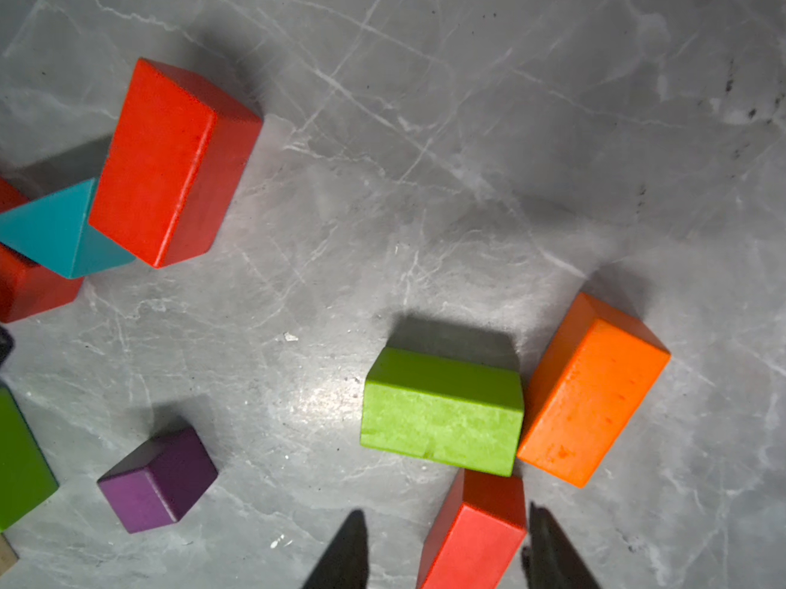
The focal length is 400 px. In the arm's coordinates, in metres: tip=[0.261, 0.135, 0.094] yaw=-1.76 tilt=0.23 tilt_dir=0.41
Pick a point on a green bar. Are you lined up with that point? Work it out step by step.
Green bar: at (442, 413)
Where the gripper would land: (452, 403)
Offset right in the picture ≈ -0.004 m
Offset up in the picture ≈ -0.004 m
Picture right, in the arm's axes = (cos(yaw), sin(yaw)) = (cos(-1.76), sin(-1.76)) = (-0.188, -0.982)
Picture up, in the arm's axes = (-sin(yaw), cos(yaw)) = (0.982, -0.188)
Move = offset right × picture right + offset up × picture up = -0.004 × (-0.188, -0.982) + (-0.004) × (0.982, -0.188) = (-0.003, 0.005) m
Target = tip + move = (0.261, 0.135) + (-0.003, 0.005) = (0.258, 0.140) m
Length of the move = √((-0.003)² + 0.005²) = 0.006 m
Lined up (within 0.02 m)? 0.006 < 0.02, so yes
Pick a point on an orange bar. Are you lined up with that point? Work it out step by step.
Orange bar: at (591, 388)
Where the gripper would land: (452, 403)
Offset right in the picture ≈ 0.049 m
Offset up in the picture ≈ 0.009 m
Picture right, in the arm's axes = (cos(yaw), sin(yaw)) = (cos(-1.76), sin(-1.76)) = (-0.188, -0.982)
Picture up, in the arm's axes = (-sin(yaw), cos(yaw)) = (0.982, -0.188)
Move = offset right × picture right + offset up × picture up = 0.049 × (-0.188, -0.982) + 0.009 × (0.982, -0.188) = (0.000, -0.050) m
Target = tip + move = (0.261, 0.135) + (0.000, -0.050) = (0.261, 0.085) m
Length of the move = √(0.000² + (-0.050)²) = 0.050 m
Lined up (within 0.02 m)? 0.050 ≥ 0.02, so no
